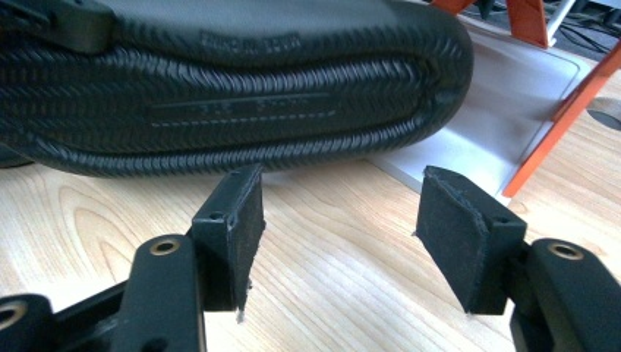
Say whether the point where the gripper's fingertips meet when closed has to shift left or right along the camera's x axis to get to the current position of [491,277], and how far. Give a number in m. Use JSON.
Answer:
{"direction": "right", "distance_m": 0.033}

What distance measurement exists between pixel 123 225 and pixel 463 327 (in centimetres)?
23.1

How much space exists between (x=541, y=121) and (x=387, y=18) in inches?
8.36

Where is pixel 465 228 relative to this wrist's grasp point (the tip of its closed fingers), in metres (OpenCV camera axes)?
(0.029, 0.006, -0.035)

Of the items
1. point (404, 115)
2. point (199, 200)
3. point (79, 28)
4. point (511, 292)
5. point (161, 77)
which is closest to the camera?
point (511, 292)

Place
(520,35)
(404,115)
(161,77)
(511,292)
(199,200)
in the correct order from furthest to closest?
(520,35) > (199,200) > (404,115) > (161,77) > (511,292)

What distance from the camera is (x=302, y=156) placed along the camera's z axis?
0.629 ft

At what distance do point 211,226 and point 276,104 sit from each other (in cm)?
10.9

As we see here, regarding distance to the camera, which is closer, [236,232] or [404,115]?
[236,232]

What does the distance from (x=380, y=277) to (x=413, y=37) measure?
141mm

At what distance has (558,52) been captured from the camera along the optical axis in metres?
0.346

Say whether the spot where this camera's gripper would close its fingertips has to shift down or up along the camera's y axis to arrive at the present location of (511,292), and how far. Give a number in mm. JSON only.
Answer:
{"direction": "down", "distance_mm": 19}

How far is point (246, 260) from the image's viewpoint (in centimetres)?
8.4

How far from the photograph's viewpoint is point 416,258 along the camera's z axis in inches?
8.27

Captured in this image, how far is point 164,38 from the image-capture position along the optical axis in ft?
0.432

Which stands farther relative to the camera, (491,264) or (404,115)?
(404,115)

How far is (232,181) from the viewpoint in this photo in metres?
0.091

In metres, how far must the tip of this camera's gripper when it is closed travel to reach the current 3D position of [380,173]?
0.149

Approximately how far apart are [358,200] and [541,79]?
0.788 ft

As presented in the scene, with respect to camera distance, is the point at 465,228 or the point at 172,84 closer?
the point at 465,228

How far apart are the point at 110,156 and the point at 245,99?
88 mm

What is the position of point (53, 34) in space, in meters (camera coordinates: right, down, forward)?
(-0.093, -0.051, 0.115)

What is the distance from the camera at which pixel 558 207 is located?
236 millimetres

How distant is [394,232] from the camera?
0.222 m

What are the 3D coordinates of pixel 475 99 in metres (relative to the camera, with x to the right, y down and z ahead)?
(0.155, -0.072, 0.298)

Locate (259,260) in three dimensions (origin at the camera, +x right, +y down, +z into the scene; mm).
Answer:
(-33, 55, 209)

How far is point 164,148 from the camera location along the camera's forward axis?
0.593ft
